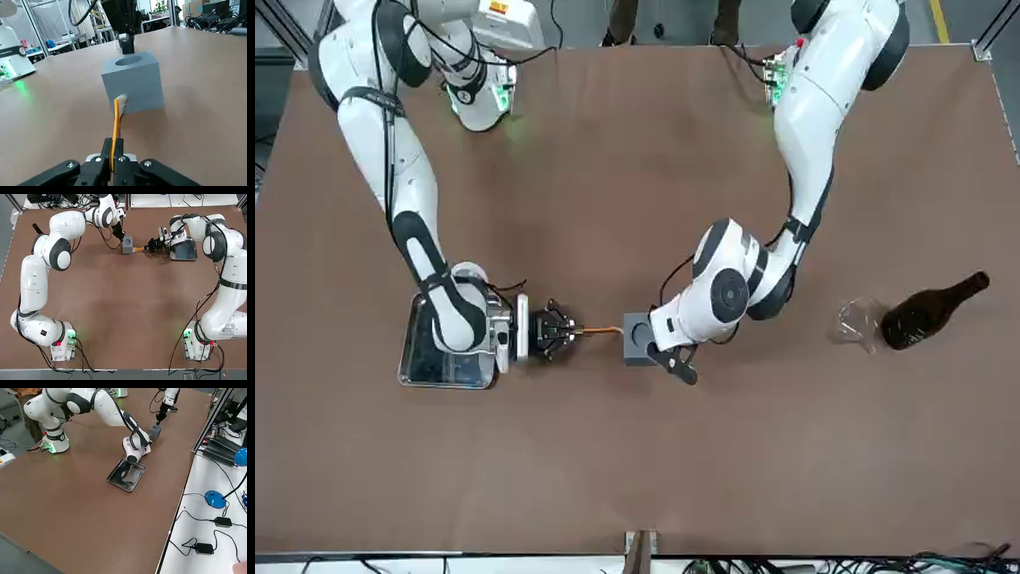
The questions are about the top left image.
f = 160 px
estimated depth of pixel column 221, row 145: 6.9 inches
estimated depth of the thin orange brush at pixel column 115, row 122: 6.4 inches
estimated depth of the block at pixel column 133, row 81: 9.6 inches
